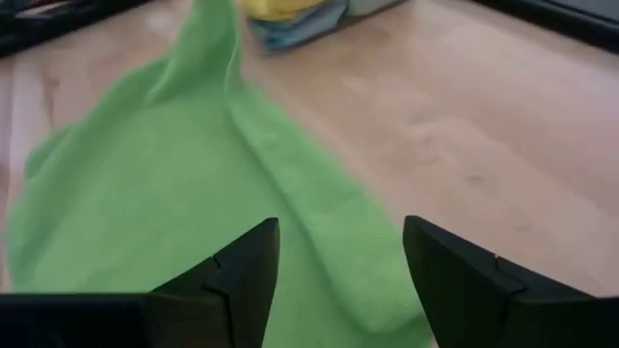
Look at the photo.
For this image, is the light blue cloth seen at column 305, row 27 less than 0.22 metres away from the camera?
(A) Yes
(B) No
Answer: (B)
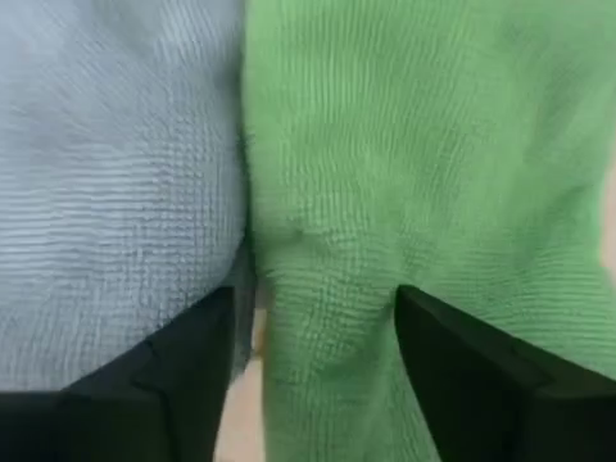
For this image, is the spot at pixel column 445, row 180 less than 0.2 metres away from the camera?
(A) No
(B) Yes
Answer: (B)
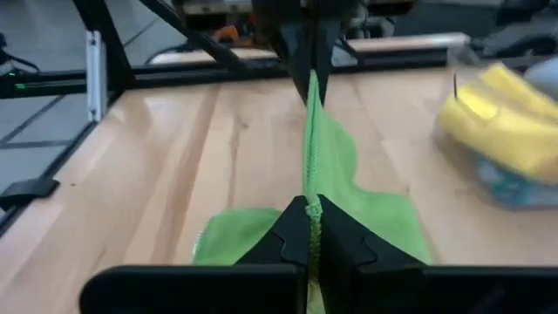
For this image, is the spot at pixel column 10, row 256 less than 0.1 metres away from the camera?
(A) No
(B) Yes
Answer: (A)
